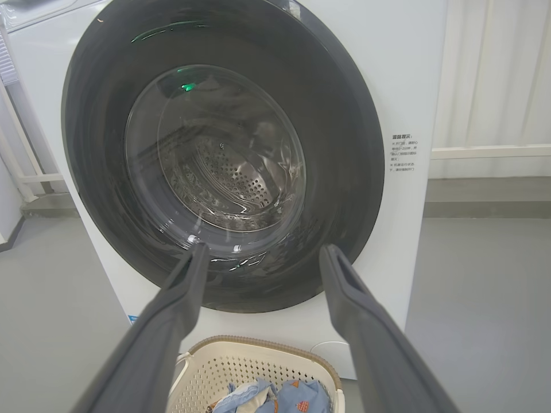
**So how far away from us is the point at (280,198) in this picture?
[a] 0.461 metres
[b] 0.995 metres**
a

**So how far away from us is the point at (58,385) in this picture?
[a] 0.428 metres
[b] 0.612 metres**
b

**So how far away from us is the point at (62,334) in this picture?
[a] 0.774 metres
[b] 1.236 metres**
a

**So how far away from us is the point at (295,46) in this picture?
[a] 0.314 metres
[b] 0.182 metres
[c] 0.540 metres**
a

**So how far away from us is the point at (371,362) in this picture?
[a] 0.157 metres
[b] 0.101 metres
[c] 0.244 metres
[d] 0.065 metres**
d

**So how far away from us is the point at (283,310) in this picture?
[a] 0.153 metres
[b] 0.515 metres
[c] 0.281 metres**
b

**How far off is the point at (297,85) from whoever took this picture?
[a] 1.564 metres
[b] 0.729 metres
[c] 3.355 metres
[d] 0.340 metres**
d

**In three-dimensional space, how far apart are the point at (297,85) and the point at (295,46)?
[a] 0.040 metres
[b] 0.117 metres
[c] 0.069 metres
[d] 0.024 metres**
a

